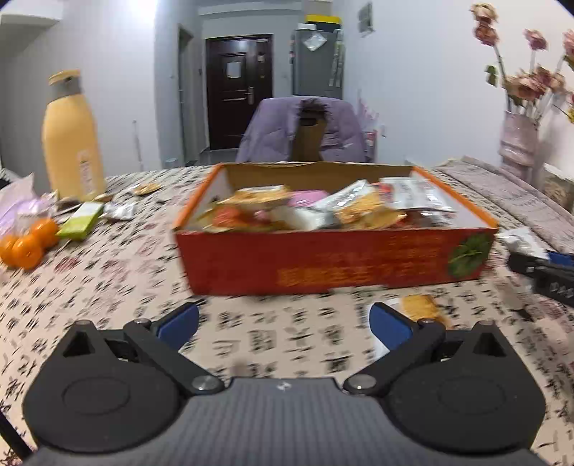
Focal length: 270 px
Compare the spot at pixel (473, 148) with the spot at pixel (350, 47): which one is closer to the camera?
The spot at pixel (473, 148)
Camera-to-spot at pixel (150, 94) range? Roughly is fine.
7 feet
Which one is deeper in the image, the spot at pixel (285, 47) or the spot at pixel (310, 62)?
The spot at pixel (285, 47)
